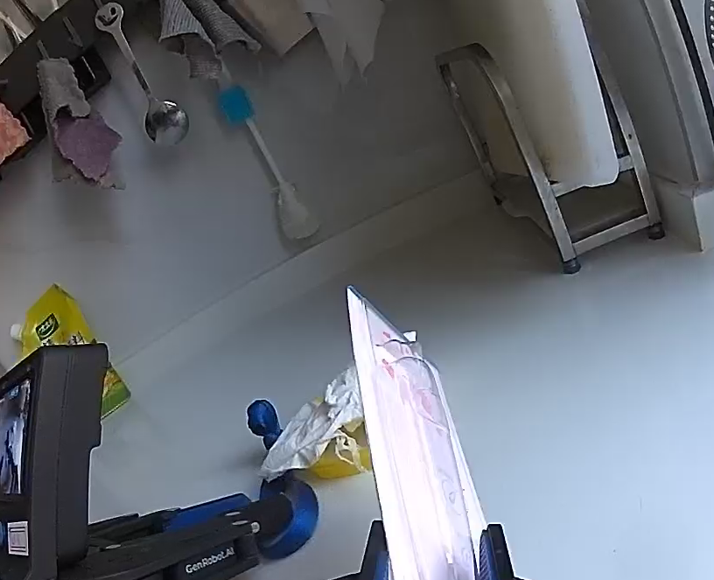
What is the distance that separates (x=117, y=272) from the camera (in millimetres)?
600

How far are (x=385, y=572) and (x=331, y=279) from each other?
0.50 metres

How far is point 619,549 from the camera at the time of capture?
0.16 meters

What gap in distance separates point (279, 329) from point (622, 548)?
42.2cm

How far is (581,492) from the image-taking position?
194 mm

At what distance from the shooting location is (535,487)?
0.21m

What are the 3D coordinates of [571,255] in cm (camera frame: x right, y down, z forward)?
(14.4, -2.8, 34.8)

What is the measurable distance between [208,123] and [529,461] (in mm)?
468

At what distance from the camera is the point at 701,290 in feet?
0.88

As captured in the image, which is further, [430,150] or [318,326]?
[430,150]

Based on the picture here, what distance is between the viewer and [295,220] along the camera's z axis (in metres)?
0.57

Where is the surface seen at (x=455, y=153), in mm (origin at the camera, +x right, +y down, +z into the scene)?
(98, -146, 547)

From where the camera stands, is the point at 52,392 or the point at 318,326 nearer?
the point at 52,392

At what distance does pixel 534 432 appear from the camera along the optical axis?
0.784ft

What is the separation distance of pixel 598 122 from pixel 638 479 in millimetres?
173

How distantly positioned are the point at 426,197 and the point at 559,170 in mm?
275

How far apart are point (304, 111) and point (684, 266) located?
0.39 metres

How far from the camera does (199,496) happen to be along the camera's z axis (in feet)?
1.12

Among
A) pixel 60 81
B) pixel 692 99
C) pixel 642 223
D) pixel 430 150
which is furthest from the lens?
pixel 430 150

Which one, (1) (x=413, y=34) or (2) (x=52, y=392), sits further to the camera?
(1) (x=413, y=34)

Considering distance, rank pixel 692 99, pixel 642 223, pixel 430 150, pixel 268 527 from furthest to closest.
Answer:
1. pixel 430 150
2. pixel 642 223
3. pixel 692 99
4. pixel 268 527

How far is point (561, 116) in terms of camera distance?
261 mm

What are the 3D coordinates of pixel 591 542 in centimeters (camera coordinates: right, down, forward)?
(8.7, 9.2, 17.0)
